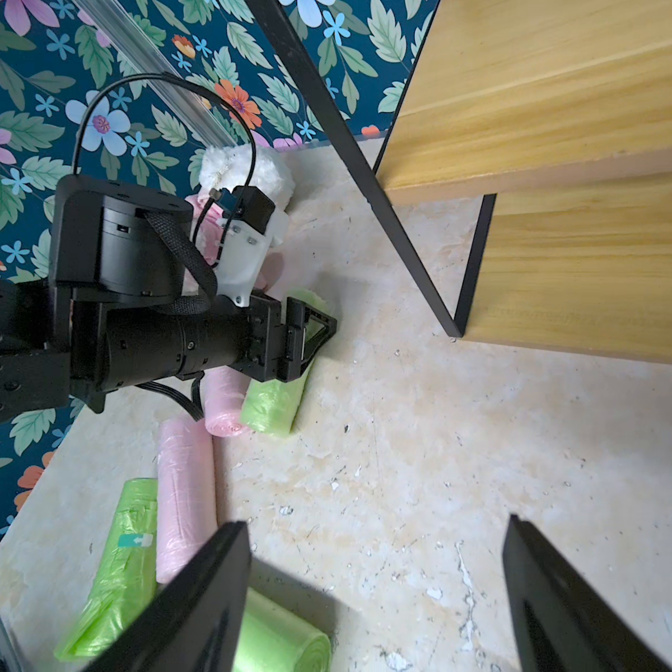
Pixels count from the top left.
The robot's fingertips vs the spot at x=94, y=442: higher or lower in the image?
The robot's fingertips are lower in the image.
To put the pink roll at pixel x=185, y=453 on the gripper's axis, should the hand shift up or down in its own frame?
Go down.
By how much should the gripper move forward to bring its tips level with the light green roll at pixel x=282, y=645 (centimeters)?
The light green roll at pixel x=282, y=645: 6.9 cm.
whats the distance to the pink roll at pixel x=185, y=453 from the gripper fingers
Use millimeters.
Approximately 329 mm.
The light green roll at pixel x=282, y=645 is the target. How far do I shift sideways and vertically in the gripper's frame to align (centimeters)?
Go 5.5 cm left and 19.2 cm down.
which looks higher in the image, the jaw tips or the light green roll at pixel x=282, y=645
The jaw tips are higher in the image.
